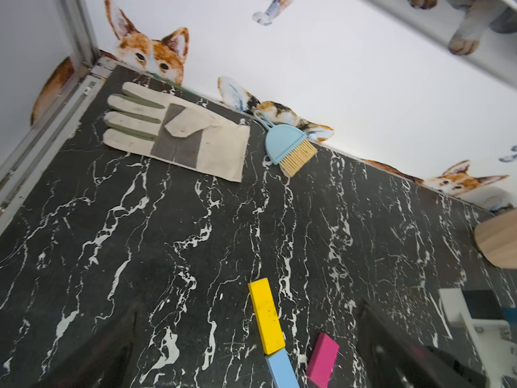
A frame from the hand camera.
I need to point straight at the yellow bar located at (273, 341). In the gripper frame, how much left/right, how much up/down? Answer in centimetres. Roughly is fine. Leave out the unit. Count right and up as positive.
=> (3, -23)
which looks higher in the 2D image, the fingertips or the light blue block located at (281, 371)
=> the fingertips
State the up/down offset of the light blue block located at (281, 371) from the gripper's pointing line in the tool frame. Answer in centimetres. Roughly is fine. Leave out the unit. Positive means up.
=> -25
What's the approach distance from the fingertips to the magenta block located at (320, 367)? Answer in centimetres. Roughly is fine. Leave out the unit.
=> 11
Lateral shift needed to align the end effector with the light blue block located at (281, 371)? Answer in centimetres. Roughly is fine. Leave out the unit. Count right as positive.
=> 4
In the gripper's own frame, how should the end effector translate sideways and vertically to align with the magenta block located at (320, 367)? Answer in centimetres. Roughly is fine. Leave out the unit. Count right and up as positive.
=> (10, -27)
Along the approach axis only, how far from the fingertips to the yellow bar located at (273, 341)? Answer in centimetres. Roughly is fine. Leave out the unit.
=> 12
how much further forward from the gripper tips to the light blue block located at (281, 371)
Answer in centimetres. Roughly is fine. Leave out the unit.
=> 10
